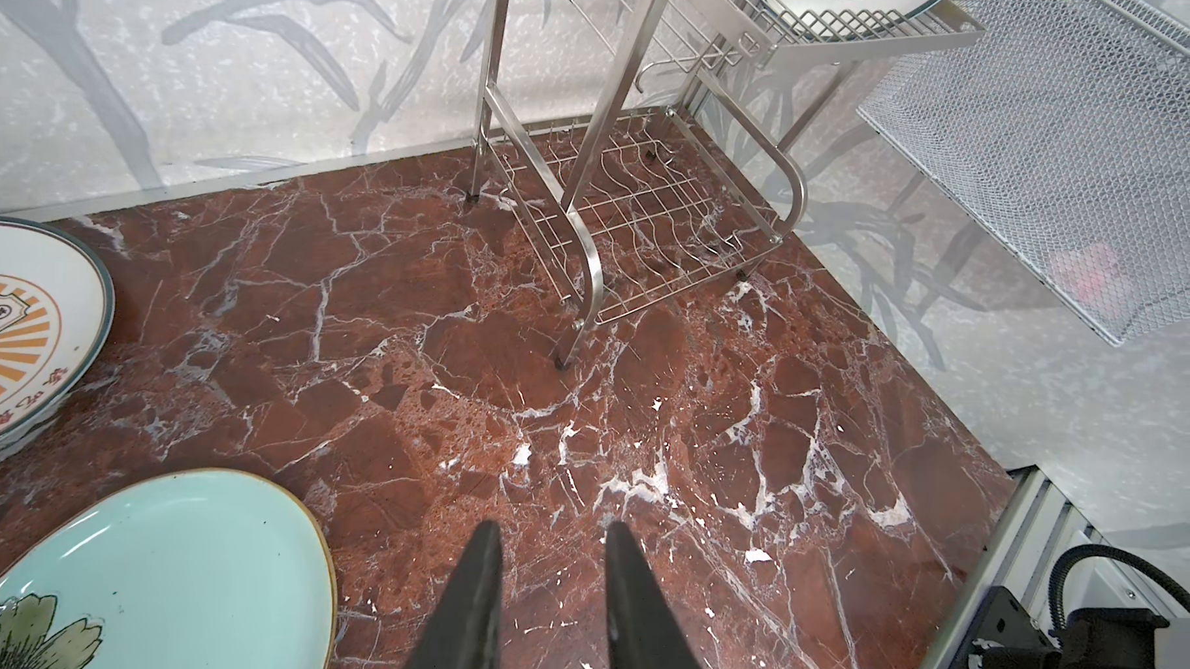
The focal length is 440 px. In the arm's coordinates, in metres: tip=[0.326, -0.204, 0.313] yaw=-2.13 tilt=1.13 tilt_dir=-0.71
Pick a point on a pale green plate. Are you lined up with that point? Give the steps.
Pale green plate: at (160, 579)
Going straight down, the gripper lands at: (446, 615)
Offset right in the picture ≈ -0.186 m
Offset up in the picture ≈ 0.017 m
Picture right, in the arm's axes = (cos(yaw), sin(yaw)) = (cos(-2.13), sin(-2.13)) = (-0.531, -0.848)
Picture up, in the arm's axes = (-sin(yaw), cos(yaw)) = (0.848, -0.531)
Move = offset right * picture right + offset up * picture up = -0.186 * (-0.531, -0.848) + 0.017 * (0.848, -0.531) = (0.113, 0.149) m
Target = tip + move = (0.326, -0.204) + (0.113, 0.149) = (0.439, -0.055) m
Length of the move = sqrt(0.113^2 + 0.149^2) = 0.187 m
Lined up (within 0.02 m)? 0.187 >= 0.02, so no
